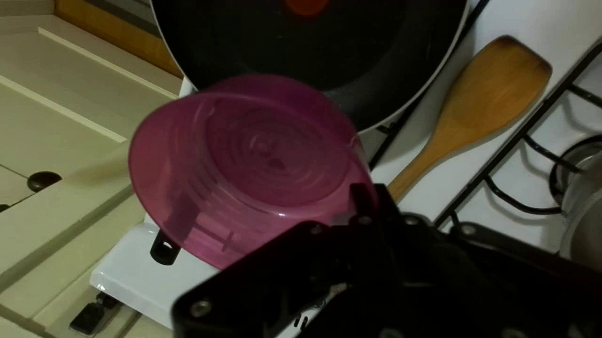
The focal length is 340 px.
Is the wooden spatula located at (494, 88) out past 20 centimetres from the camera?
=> Yes.
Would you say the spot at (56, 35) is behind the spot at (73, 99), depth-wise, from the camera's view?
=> Yes.
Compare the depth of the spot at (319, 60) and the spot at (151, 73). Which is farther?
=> The spot at (151, 73).
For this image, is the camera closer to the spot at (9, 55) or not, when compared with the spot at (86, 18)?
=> Yes.
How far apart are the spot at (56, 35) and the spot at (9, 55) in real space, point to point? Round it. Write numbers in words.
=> Twenty-six centimetres.
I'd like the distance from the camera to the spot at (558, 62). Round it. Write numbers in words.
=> Thirty-two centimetres.
